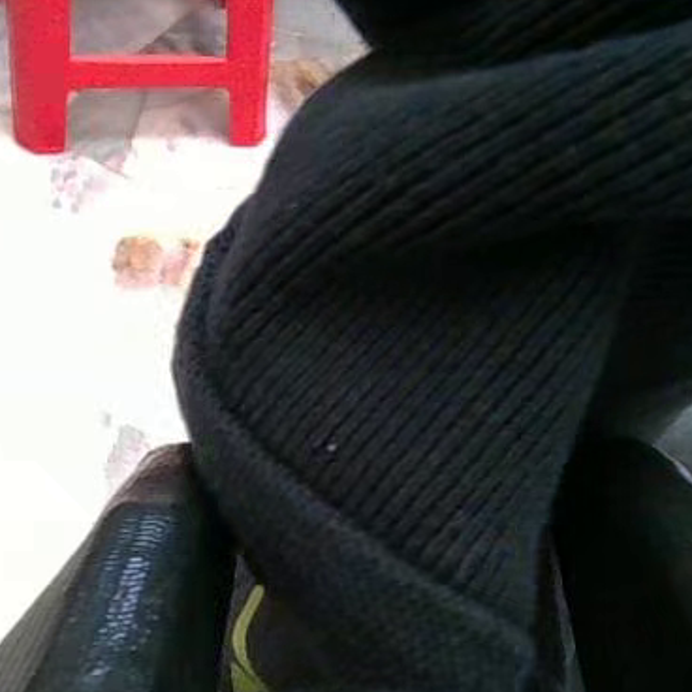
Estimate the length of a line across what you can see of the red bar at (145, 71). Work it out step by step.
Actual size ≈ 19.9 cm
Opposite edges: (68, 72), (226, 70)
Apparent size = √((226 − 68)² + (72 − 70)²) = 158 px
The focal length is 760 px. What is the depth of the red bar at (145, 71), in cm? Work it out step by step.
Depth = focal length × actual size ÷ apparent size = 760 × 19.9 ÷ 158 = 95.7 cm
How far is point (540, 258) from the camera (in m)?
0.063
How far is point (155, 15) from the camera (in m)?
1.158
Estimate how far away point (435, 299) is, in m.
0.065
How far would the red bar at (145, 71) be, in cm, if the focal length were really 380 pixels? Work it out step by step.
Depth = focal length × actual size ÷ apparent size = 380 × 19.9 ÷ 158 = 47.9 cm
